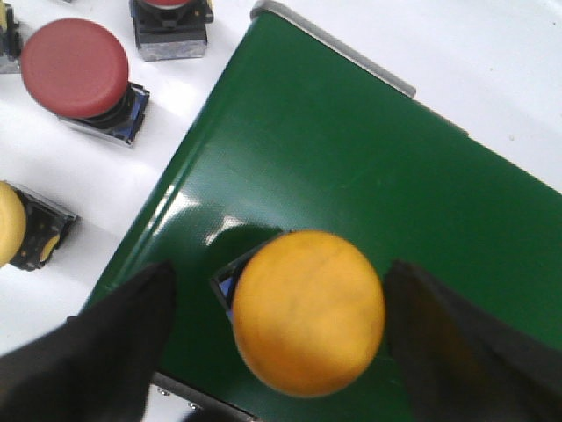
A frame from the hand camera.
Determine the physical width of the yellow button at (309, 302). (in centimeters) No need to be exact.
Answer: 4 cm
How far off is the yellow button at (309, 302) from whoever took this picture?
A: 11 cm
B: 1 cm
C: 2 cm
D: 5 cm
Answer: A: 11 cm
